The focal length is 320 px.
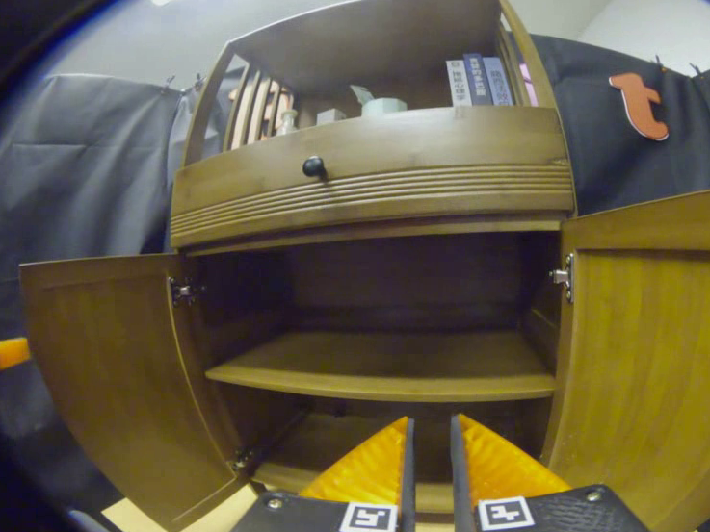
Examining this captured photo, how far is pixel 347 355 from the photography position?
484 mm

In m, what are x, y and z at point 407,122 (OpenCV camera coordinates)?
(0.045, -0.169, 0.285)

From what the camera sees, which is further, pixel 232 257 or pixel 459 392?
pixel 232 257

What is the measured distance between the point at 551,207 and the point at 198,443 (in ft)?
1.866

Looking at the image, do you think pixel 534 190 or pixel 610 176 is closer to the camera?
pixel 534 190

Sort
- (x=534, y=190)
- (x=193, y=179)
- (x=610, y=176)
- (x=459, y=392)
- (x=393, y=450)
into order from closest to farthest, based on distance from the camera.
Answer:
(x=393, y=450) → (x=534, y=190) → (x=459, y=392) → (x=193, y=179) → (x=610, y=176)

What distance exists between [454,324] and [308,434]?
40.4 cm

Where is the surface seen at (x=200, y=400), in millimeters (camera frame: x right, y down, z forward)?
(-247, 217, 386)

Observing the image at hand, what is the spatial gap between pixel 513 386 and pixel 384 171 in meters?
0.312

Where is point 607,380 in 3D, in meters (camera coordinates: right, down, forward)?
(0.191, 0.100, 0.163)

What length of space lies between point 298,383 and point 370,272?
0.309 m

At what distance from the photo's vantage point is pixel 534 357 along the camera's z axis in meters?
0.375

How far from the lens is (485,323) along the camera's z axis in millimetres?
549

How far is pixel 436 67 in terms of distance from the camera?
0.584 meters

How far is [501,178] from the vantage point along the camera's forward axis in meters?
0.256

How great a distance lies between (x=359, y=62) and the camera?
1.955ft

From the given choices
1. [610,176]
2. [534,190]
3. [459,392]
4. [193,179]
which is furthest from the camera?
[610,176]

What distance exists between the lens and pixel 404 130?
286mm

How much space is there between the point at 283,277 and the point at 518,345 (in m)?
0.511

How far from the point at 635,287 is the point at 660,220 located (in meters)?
0.058

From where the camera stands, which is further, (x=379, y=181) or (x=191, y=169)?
(x=191, y=169)

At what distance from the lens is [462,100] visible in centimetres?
45.2

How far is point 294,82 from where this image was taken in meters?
0.667
